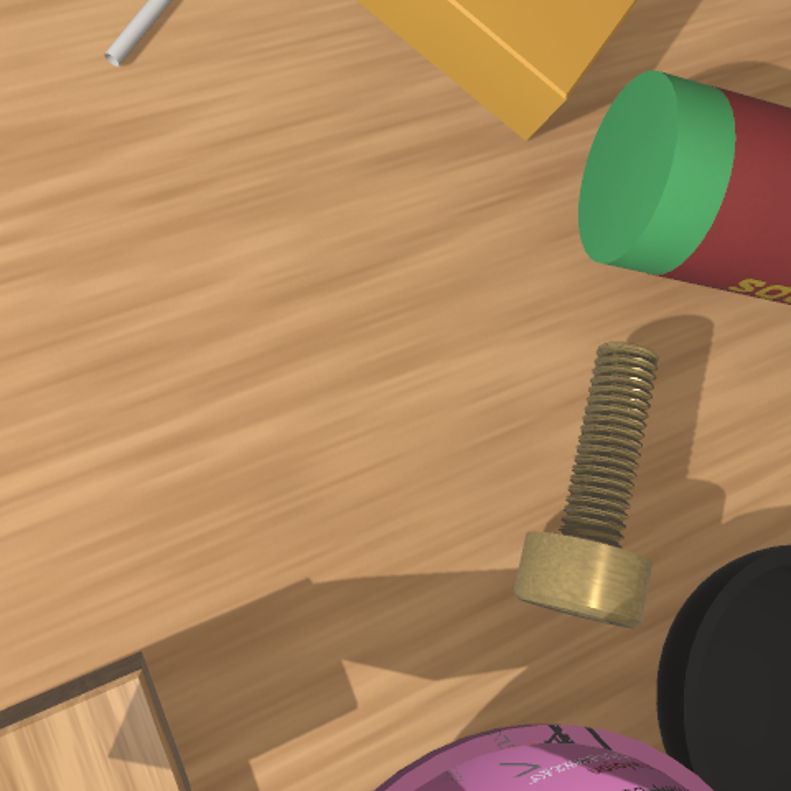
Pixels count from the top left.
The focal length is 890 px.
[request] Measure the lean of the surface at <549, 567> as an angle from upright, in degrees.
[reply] 32
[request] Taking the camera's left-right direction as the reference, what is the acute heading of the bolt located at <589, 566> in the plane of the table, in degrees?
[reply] 75
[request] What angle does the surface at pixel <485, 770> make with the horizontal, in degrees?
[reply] 54
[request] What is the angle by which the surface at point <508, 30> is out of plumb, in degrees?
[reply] 90
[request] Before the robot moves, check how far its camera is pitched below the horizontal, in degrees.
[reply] 72
